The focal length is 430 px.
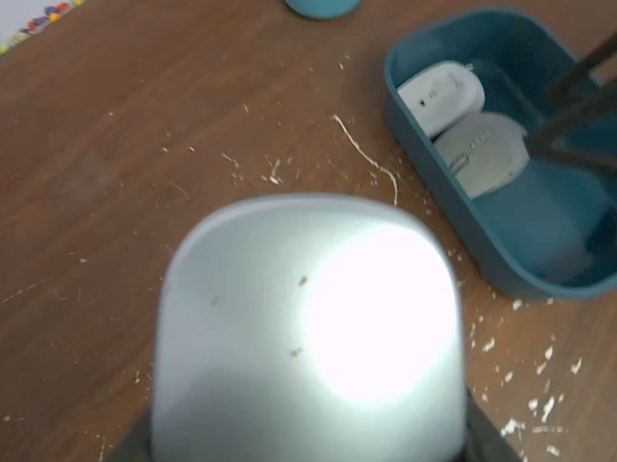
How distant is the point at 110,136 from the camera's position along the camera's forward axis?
41.0cm

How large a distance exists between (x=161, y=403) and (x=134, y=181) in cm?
35.4

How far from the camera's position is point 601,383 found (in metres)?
0.341

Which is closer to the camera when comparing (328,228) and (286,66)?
(328,228)

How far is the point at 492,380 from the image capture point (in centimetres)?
34.0

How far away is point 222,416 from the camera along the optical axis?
7.5cm

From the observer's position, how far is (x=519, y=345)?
34.9 cm

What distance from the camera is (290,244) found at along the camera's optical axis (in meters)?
0.075

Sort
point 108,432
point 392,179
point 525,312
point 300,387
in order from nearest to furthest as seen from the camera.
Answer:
point 300,387, point 108,432, point 525,312, point 392,179

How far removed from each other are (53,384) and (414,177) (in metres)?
0.337

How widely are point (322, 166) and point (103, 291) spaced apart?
0.216 meters

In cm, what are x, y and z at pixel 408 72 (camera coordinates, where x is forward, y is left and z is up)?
(39.8, -9.5, 14.3)

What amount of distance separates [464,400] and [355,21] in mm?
465

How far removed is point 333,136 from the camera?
1.354ft

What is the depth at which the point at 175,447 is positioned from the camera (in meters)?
0.076

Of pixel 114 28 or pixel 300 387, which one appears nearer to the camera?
pixel 300 387

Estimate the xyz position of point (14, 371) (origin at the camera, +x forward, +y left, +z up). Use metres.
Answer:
(0.336, 0.226, -0.099)

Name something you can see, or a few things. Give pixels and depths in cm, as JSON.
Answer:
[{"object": "grey mouse", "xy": [309, 365], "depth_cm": 7.5}]
